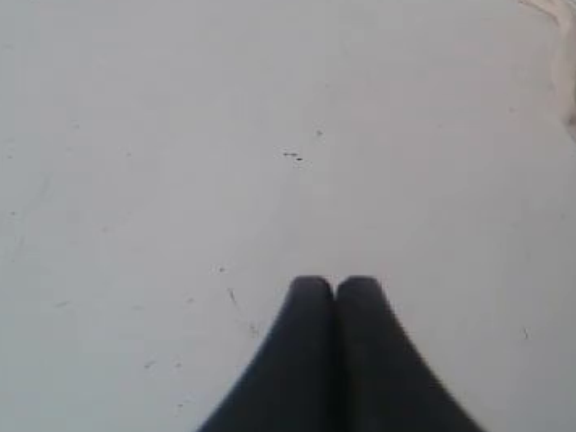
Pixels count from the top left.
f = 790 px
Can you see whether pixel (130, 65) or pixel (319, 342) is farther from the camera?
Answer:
pixel (130, 65)
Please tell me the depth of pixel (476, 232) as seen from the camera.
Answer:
around 11.2 inches
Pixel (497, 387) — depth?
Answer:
around 9.6 inches
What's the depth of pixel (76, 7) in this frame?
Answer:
around 16.6 inches
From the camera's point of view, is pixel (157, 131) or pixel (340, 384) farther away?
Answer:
pixel (157, 131)
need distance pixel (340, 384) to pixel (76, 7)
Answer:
around 14.7 inches
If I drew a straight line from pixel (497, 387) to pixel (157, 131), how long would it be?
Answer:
around 7.1 inches
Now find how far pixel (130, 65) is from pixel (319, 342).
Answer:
around 12.1 inches
